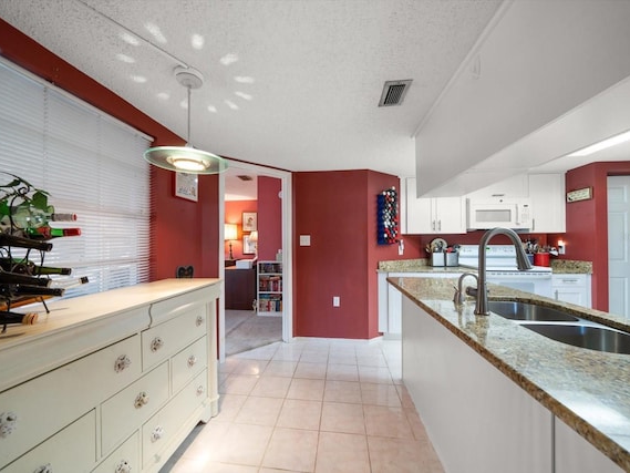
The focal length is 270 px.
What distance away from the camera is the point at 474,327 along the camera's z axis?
1.14 metres

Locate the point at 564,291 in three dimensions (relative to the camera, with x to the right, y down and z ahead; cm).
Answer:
(292, 65, 322)

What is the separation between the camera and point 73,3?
106cm

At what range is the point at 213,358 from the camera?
194 cm

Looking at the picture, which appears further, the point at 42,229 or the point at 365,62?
the point at 365,62

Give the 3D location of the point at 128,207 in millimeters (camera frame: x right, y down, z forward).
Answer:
(-1292, -199, 1827)

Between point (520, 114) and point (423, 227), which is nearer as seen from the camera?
point (520, 114)

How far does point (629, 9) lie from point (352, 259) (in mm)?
2967

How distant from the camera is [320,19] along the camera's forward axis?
1.15 meters

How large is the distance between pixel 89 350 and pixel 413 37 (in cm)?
190

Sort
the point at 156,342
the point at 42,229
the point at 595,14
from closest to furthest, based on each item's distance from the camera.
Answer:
the point at 595,14, the point at 42,229, the point at 156,342

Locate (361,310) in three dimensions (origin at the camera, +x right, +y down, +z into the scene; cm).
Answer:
(60, 96, 347)

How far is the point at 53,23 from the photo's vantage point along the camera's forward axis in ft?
3.76

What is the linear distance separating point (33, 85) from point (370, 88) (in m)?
1.76

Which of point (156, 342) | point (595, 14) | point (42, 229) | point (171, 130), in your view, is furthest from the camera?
point (171, 130)

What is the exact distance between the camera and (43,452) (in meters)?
0.83

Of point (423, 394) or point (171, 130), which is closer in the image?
point (423, 394)

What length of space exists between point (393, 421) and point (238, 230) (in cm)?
577

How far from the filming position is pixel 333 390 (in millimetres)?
2303

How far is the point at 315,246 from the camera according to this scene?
357 cm

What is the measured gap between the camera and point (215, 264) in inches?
110

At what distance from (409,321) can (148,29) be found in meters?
2.50

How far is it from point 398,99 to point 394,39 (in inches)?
21.2
